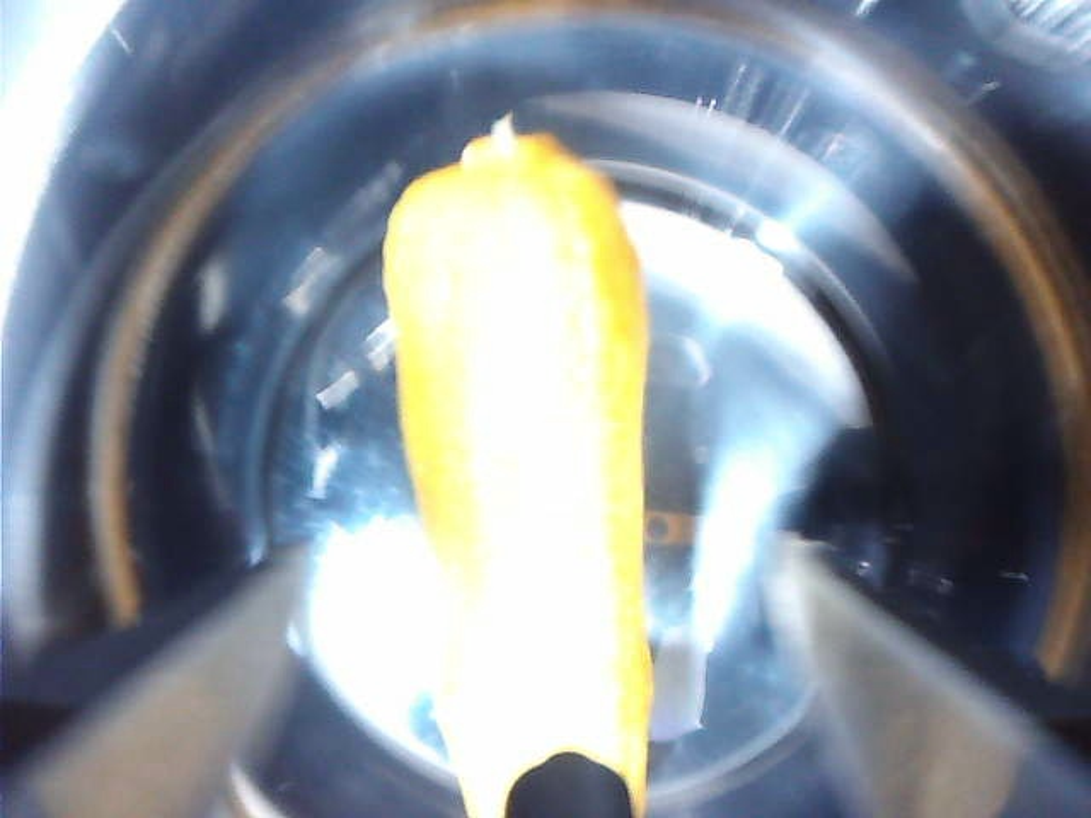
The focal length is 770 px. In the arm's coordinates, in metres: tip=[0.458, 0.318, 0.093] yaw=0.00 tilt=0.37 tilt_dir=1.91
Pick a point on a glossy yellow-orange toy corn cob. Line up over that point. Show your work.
Glossy yellow-orange toy corn cob: at (520, 460)
Going straight down, the gripper lands at: (558, 555)
Error right in the picture ≈ -0.001 m
Error up in the picture ≈ 0.019 m
Picture right, in the arm's axes = (cos(yaw), sin(yaw)) = (cos(0.00), sin(0.00)) = (1.000, 0.000)
Picture up, in the arm's axes = (-sin(yaw), cos(yaw)) = (0.000, 1.000)
Move = error right × picture right + error up × picture up = -0.001 × (1.000, 0.000) + 0.019 × (0.000, 1.000) = (-0.001, 0.019) m
Target = tip + move = (0.458, 0.318) + (-0.001, 0.019) = (0.457, 0.337) m
Distance to move = √((-0.001)² + 0.019²) = 0.019 m
Already lined up (within 0.02 m)? 0.019 < 0.02, so yes
